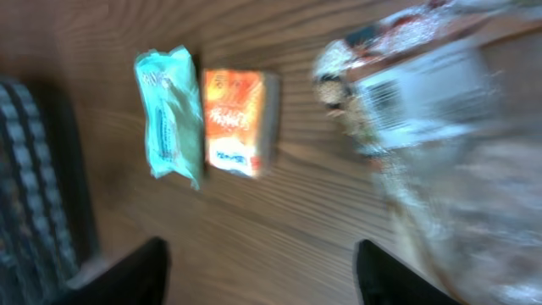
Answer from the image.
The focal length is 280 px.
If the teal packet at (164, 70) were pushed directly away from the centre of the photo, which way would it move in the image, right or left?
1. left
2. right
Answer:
1.
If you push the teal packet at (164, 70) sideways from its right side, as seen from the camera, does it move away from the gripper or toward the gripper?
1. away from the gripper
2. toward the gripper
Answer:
1.
